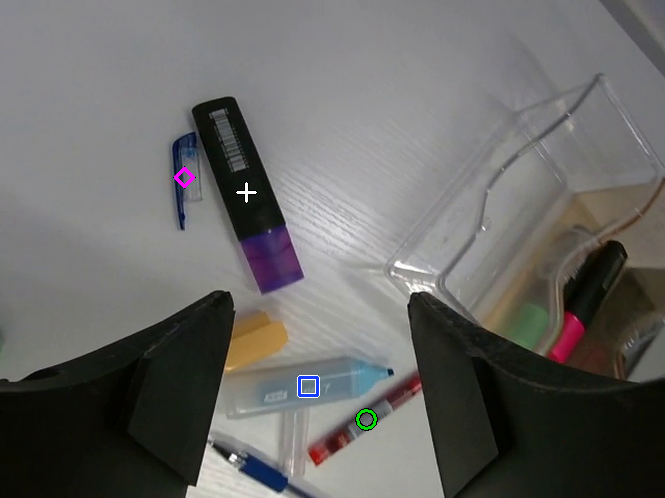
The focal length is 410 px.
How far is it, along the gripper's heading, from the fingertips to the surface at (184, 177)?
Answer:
0.083 meters in the pointing direction.
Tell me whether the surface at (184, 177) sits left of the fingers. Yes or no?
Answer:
yes
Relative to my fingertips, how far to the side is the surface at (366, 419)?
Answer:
Should be 0.025 meters right.
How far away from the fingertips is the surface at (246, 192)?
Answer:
Around 0.088 meters, I'd say.
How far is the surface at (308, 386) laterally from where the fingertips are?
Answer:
Probably 0.010 meters left.
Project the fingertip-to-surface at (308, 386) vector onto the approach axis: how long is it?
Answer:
Looks like 0.005 meters.
